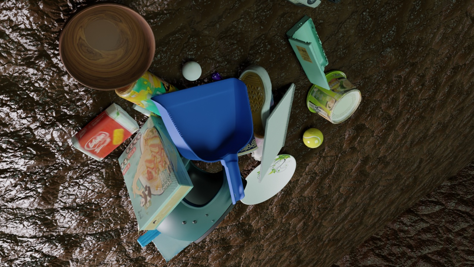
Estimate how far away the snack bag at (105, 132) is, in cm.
69.5
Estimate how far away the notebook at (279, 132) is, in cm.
95.6
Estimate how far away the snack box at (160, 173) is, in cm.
71.0
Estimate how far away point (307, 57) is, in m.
0.806
